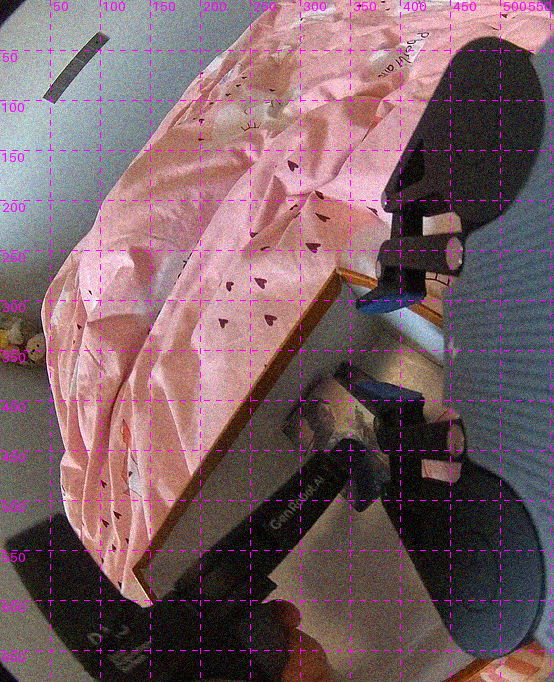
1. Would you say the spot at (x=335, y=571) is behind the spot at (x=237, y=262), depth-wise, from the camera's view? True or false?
False.
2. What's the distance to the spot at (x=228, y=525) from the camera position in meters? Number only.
0.271
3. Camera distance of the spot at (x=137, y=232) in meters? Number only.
0.407
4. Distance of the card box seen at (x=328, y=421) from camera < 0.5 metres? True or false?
True.
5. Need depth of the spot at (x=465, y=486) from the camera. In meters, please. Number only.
0.050
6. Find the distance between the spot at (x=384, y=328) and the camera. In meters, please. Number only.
0.263
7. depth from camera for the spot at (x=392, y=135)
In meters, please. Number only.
0.215
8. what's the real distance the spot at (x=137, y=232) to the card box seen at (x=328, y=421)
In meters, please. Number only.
0.380
